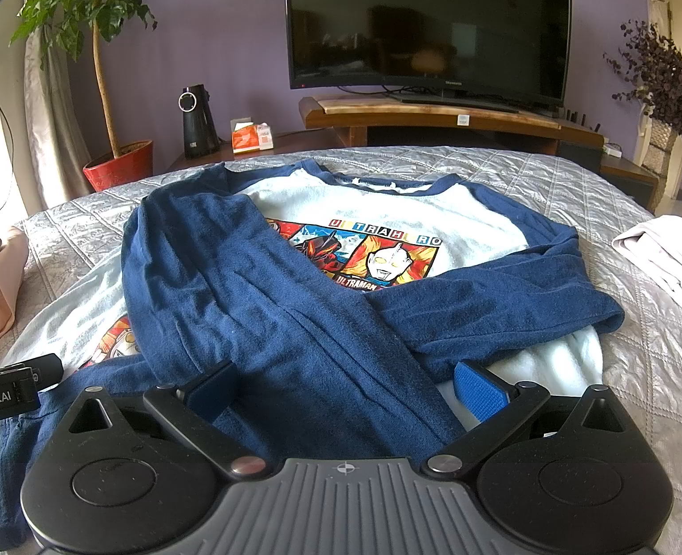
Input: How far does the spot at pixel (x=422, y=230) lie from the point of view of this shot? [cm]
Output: I'd say 21.3 cm.
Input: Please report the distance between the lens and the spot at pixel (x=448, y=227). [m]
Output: I'd say 0.216 m.
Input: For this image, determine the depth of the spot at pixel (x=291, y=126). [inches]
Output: It's 55.3 in away.
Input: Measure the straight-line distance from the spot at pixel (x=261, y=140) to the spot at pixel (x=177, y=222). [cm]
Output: Estimated: 96.4 cm.
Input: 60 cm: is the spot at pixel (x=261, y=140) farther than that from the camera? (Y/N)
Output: Y
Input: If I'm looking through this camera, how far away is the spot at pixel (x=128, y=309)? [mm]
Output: It's 142 mm away.
